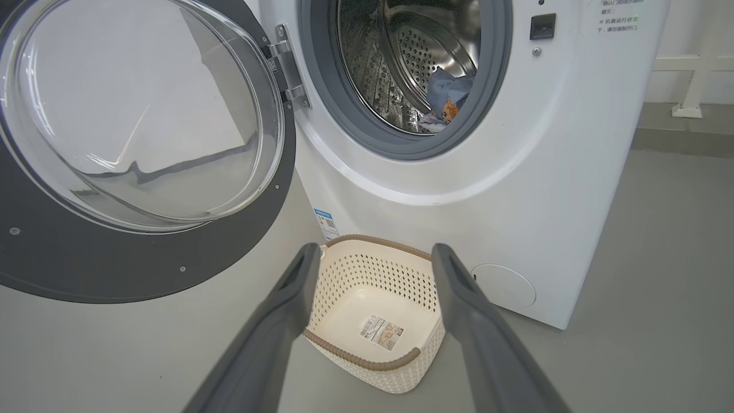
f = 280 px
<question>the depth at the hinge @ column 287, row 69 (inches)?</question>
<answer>~18.9 inches</answer>
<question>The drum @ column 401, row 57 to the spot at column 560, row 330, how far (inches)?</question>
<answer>~25.3 inches</answer>
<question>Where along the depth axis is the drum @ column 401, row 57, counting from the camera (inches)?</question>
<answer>~26.1 inches</answer>
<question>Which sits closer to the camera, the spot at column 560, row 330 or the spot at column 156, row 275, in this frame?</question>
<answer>the spot at column 156, row 275</answer>
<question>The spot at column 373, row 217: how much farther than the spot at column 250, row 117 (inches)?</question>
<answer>~4.7 inches</answer>
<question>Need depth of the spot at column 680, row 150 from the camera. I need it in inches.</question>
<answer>~28.2 inches</answer>
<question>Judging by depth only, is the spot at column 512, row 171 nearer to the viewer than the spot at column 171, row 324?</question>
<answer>yes</answer>
